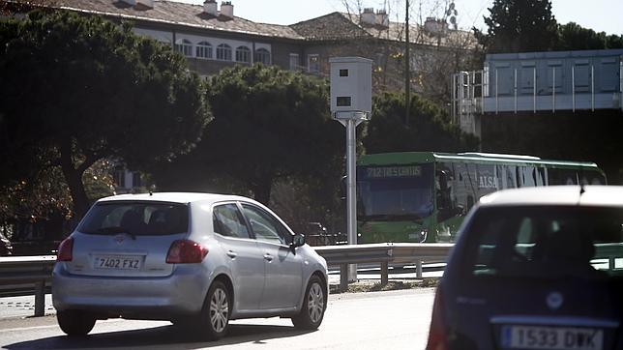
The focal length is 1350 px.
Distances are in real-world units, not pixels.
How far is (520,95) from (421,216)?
18806 millimetres

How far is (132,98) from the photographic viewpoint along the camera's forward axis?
46.9 m

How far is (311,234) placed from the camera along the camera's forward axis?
55562 millimetres

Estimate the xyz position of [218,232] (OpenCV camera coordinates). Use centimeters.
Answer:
(-93, 57, 1343)

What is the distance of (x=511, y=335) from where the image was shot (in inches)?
264

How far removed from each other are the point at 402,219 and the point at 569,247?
102ft

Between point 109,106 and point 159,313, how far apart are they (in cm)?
3387

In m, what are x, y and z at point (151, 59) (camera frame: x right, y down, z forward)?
(-5.81, -4.20, 48.97)

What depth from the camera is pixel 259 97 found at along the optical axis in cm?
5750

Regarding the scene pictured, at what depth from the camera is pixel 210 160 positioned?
181 feet

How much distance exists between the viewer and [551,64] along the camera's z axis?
182ft

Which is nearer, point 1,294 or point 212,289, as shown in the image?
point 212,289

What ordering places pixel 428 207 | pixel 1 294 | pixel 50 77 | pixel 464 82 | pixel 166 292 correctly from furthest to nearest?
pixel 464 82 > pixel 50 77 > pixel 428 207 > pixel 1 294 > pixel 166 292

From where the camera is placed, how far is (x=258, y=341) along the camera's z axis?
13641 mm

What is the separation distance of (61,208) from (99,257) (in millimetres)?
42470

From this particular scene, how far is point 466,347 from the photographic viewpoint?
6715 mm

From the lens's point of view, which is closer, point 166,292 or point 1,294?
point 166,292

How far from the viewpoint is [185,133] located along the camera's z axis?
4916 cm

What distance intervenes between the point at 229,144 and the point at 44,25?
11667 millimetres

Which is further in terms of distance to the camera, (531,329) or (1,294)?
(1,294)

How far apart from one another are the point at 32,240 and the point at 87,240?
4000 cm

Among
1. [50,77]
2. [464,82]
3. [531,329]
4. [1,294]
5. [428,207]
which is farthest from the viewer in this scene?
[464,82]

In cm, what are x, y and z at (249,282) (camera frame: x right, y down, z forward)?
(-64, 110, 1380)
